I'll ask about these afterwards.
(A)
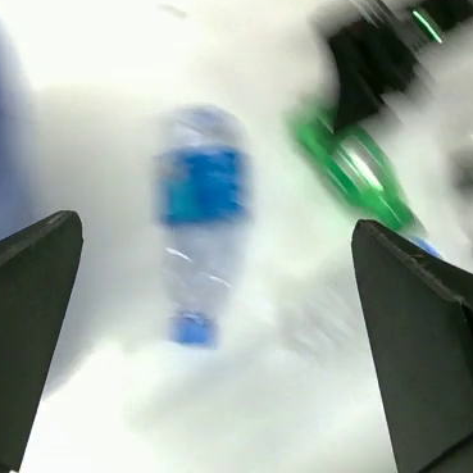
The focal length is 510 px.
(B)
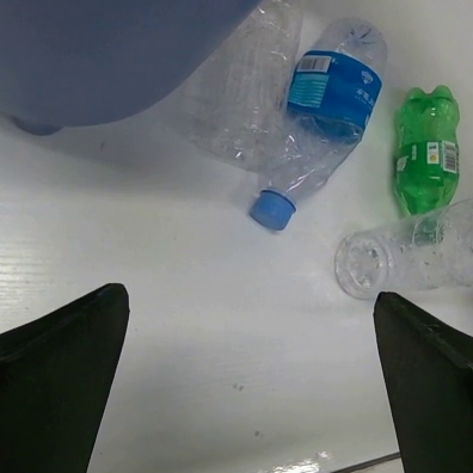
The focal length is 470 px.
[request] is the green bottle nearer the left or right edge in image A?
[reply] right
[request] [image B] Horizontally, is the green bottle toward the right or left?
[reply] right
